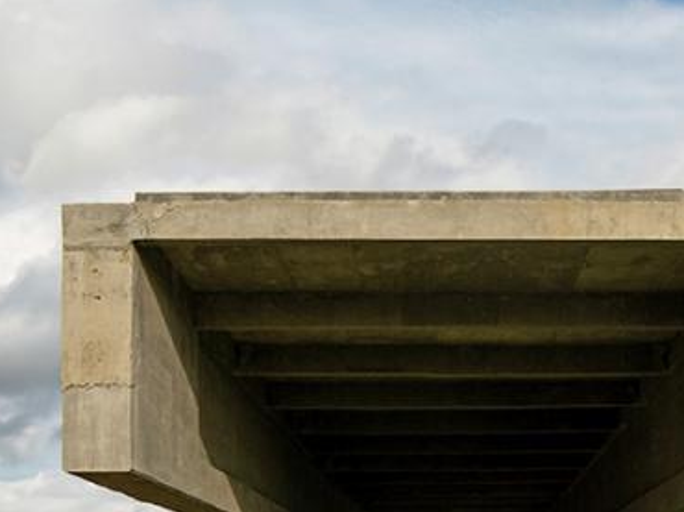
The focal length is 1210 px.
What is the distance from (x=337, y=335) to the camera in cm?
2108

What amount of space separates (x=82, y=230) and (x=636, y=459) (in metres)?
14.7

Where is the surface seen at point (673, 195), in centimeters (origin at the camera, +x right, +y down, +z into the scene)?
(497, -92, 1778)

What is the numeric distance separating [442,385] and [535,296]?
6.00m

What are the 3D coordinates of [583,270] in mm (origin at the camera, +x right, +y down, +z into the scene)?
(3751, 224, 18540)

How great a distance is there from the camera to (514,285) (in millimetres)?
19250

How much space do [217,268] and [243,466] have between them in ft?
19.4

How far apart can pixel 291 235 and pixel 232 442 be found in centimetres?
656

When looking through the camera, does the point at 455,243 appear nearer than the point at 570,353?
Yes

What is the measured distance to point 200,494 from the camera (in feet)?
65.8

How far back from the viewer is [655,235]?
1688cm

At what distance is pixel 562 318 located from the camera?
19711 mm

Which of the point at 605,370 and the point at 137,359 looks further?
the point at 605,370

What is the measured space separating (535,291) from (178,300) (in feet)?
18.7

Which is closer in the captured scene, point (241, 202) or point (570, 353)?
point (241, 202)

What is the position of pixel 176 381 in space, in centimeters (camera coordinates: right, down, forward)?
(-255, 196, 1893)

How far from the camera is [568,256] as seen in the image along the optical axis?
18.0m

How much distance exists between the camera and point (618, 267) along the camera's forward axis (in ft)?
60.1

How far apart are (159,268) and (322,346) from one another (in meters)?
5.10

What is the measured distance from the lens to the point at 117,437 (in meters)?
16.7

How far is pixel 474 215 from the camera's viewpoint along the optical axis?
673 inches
